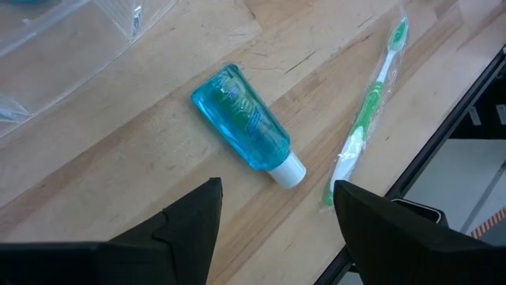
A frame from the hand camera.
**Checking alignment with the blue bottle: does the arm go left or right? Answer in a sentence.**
The blue bottle is positioned to the gripper's left.

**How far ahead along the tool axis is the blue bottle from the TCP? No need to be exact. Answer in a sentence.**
Looking down the gripper's axis, the fingertips are behind the blue bottle by 6cm.

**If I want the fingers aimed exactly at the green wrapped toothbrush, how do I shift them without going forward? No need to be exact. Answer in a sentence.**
The planar move that aligns the end effector with the green wrapped toothbrush is 9cm right and 0cm up.

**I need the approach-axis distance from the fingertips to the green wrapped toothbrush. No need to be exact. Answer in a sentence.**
The green wrapped toothbrush lies ahead of the gripper tips, along the gripper axis, by 12cm.

